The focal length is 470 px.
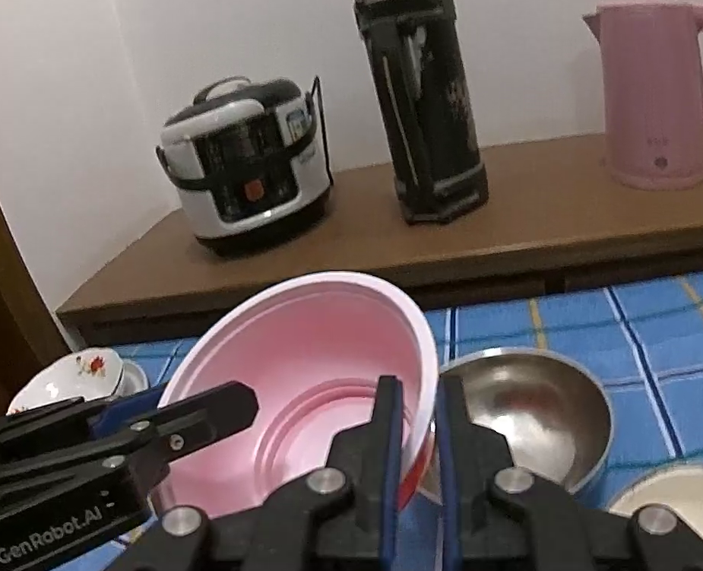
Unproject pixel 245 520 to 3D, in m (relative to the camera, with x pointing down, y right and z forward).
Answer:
(0.043, -0.021, 0.076)

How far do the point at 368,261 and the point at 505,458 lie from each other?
411mm

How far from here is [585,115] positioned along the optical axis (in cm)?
70.0

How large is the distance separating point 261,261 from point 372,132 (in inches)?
14.50

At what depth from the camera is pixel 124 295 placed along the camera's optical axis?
2.008 ft

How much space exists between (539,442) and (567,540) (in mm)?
230

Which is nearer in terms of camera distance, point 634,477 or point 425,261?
point 634,477

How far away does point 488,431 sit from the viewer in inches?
3.73

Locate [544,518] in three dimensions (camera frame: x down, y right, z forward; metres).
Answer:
(0.040, 0.031, 0.066)

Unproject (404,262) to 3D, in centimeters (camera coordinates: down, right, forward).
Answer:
(-2.3, 5.4, 47.2)

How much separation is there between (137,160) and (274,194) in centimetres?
47.7

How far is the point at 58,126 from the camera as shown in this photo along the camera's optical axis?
0.651 meters

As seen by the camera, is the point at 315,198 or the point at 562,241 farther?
the point at 315,198

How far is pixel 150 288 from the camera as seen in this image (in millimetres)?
604

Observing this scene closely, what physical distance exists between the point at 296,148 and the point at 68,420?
46.1 centimetres

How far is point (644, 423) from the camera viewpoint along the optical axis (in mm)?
267

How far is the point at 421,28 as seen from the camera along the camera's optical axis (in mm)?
430

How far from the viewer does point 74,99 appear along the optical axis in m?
0.684

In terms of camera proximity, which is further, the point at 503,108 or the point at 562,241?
the point at 503,108

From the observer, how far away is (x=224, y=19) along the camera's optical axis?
2.436 feet

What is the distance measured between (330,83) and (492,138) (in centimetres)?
30.5

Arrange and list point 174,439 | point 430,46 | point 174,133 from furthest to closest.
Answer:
point 174,133 → point 430,46 → point 174,439

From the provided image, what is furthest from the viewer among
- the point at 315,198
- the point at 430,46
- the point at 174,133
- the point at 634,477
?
the point at 315,198
